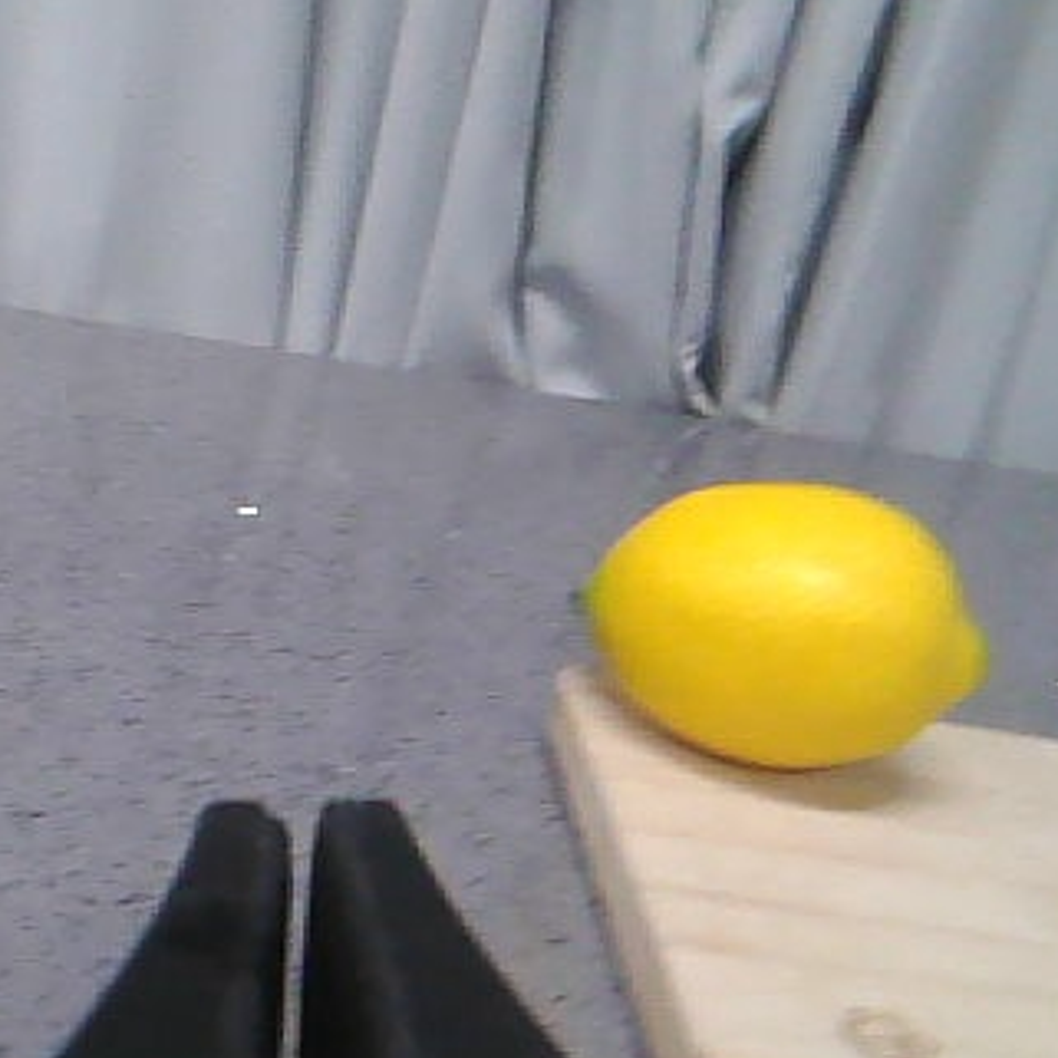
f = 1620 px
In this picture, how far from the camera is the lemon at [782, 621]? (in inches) 14.2 inches.
